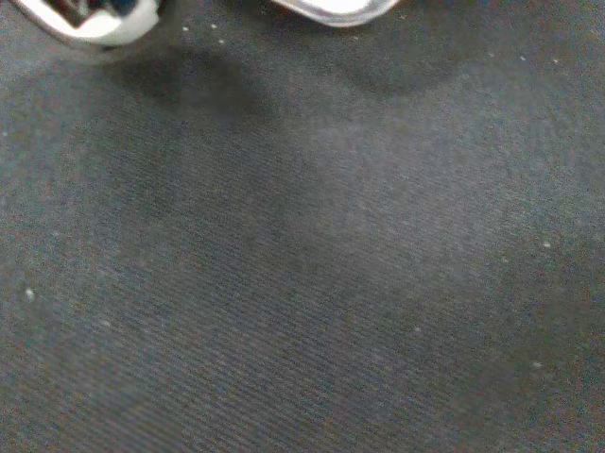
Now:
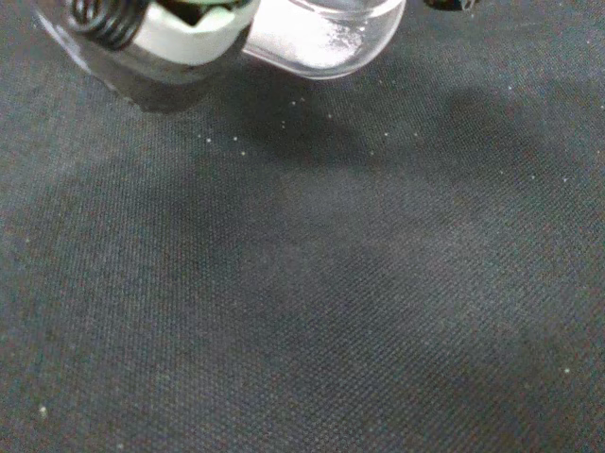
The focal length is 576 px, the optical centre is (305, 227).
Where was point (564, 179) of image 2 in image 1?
[557, 60]
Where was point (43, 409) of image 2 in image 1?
[29, 292]
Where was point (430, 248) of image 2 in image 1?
[415, 133]
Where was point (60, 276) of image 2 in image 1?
[39, 167]
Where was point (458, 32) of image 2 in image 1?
out of view
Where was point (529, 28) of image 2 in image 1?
out of view
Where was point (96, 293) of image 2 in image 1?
[77, 183]
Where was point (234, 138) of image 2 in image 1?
[214, 26]
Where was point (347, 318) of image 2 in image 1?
[329, 202]
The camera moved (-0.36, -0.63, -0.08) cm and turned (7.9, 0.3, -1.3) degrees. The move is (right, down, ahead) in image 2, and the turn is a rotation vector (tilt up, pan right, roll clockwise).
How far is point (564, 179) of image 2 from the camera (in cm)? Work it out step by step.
Match in image 1: (557, 60)
Lens distortion: small
Corrected for the turn = (557, 60) rotated by (-7.9, -0.3, 1.3) degrees = (549, 149)
Disparity in y = 149 - 179 = -30 px
Pixels from centre = 149 - 227 = -78 px
Depth = (focal length * move down - pixels from centre * move ahead) / disparity = (576 * (-0.63) - (-78) * (-0.08)) / (-30) = (-362.88 - 6.24) / (-30) = -369.12 / (-30) = 12.3 cm
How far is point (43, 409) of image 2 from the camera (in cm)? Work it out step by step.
Match in image 1: (29, 292)
Lens distortion: small
Corrected for the turn = (29, 292) rotated by (-7.9, -0.3, 1.3) degrees = (16, 368)
Disparity in y = 368 - 409 = -41 px
Pixels from centre = 368 - 227 = 141 px
Depth = (focal length * move down - pixels from centre * move ahead) / disparity = (576 * (-0.63) - 141 * (-0.08)) / (-41) = (-362.88 - (-11.28)) / (-41) = -351.6 / (-41) = 8.6 cm
